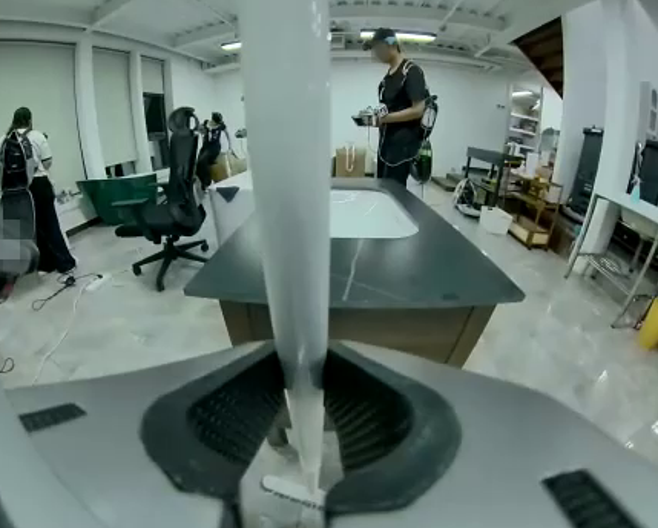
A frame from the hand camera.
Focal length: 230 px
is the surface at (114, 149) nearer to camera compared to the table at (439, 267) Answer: Nope
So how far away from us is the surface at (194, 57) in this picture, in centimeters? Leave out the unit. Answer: 290.0
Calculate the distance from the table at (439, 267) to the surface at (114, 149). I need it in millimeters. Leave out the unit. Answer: 4227
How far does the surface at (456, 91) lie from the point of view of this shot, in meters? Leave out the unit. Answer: 3.418
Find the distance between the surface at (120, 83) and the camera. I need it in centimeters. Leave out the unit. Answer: 199.0
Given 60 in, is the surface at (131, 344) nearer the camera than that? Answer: Yep
